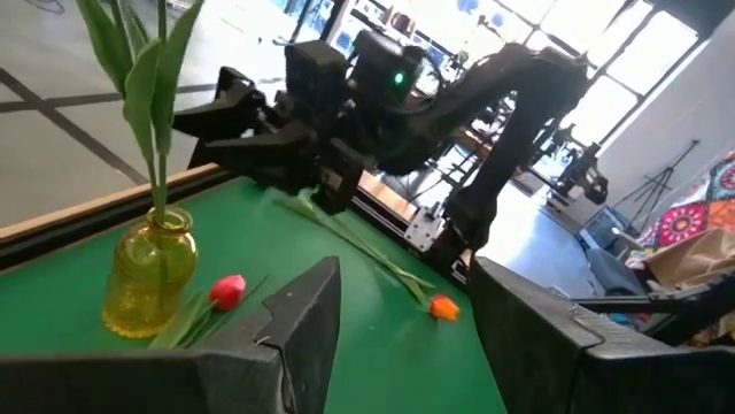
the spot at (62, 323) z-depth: 320 mm
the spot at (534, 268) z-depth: 3243 mm
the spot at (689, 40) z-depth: 3949 mm
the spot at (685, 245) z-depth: 2538 mm
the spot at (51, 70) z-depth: 1878 mm
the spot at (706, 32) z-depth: 3867 mm
